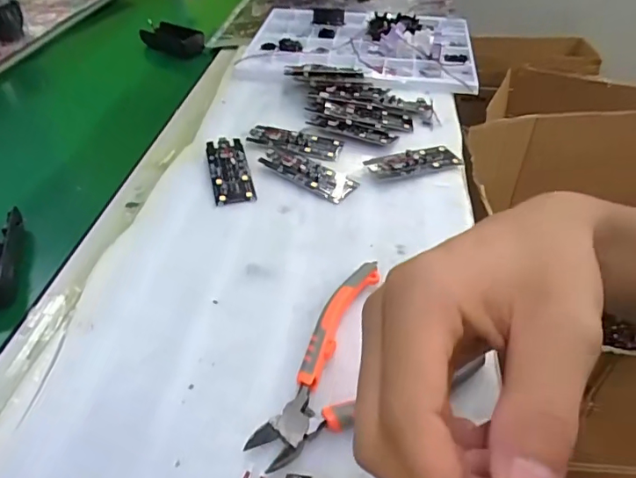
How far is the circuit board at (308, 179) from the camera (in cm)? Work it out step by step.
Opposite edges: (266, 153), (349, 194)
Actual span ≈ 9.2 cm
Span in pixels = √((349 - 266)² + (194 - 153)²) = 93 px
Focal length ≈ 500 px
Depth = focal length · actual span / span in pixels = 500 · 9.2 / 93 = 49.5 cm
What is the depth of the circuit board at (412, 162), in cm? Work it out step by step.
Opposite edges: (368, 171), (456, 155)
Actual span ≈ 9.1 cm
Span in pixels = √((456 - 368)² + (171 - 155)²) = 89 px
Depth = focal length · actual span / span in pixels = 500 · 9.1 / 89 = 51.1 cm
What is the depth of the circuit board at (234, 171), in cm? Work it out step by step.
Opposite edges: (223, 137), (236, 203)
Actual span ≈ 6.7 cm
Span in pixels = √((236 - 223)² + (203 - 137)²) = 67 px
Depth = focal length · actual span / span in pixels = 500 · 6.7 / 67 = 50.0 cm
